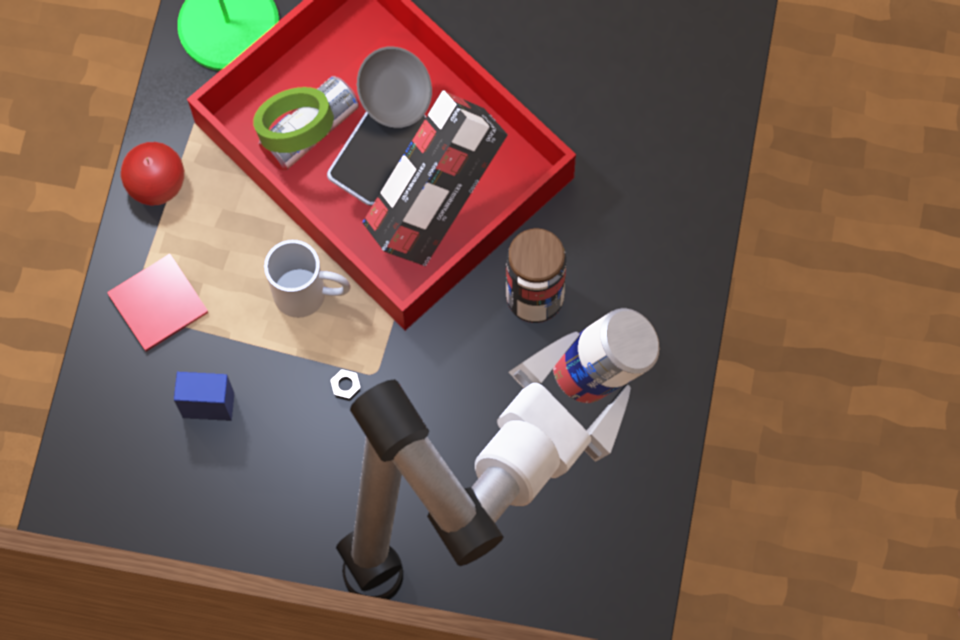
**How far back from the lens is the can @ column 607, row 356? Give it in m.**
about 2.30 metres

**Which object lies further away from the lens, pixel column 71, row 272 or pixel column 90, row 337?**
pixel column 71, row 272

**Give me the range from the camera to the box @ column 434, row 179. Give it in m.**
about 2.64 metres

